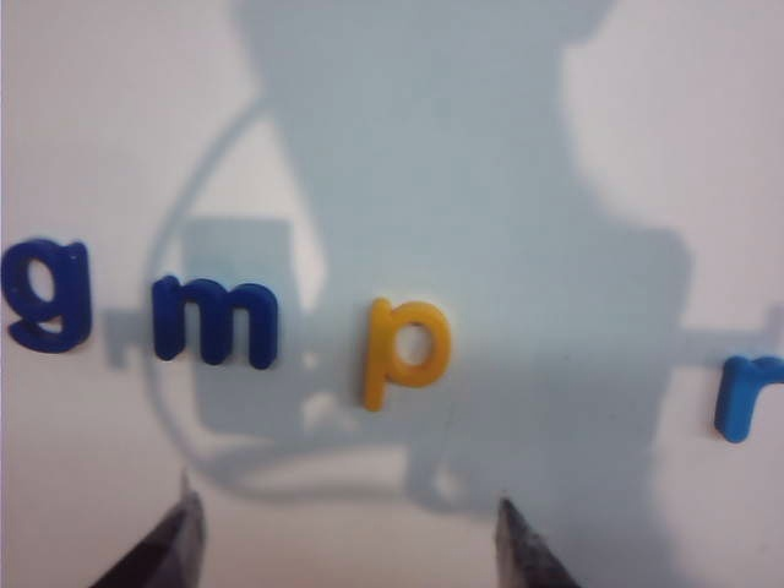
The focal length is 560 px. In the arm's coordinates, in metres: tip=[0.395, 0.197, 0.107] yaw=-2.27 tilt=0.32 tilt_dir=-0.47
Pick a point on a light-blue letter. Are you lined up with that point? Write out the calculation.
Light-blue letter: pixel (746, 392)
Where the gripper would land: (386, 375)
Error right in the image ≈ 0.097 m
Error up in the image ≈ 0.000 m
Image right, in the arm's axes = (cos(yaw), sin(yaw)) = (cos(-2.27), sin(-2.27)) = (-0.644, -0.765)
Image up, in the arm's axes = (-sin(yaw), cos(yaw)) = (0.765, -0.644)
Move = error right × image right + error up × image up = 0.097 × (-0.644, -0.765) + 0.000 × (0.765, -0.644) = (-0.062, -0.074) m
Target = tip + move = (0.395, 0.197) + (-0.062, -0.074) = (0.333, 0.123) m
Length of the move = √((-0.062)² + (-0.074)²) = 0.097 m
Lined up (within 0.02 m)? 0.097 ≥ 0.02, so no
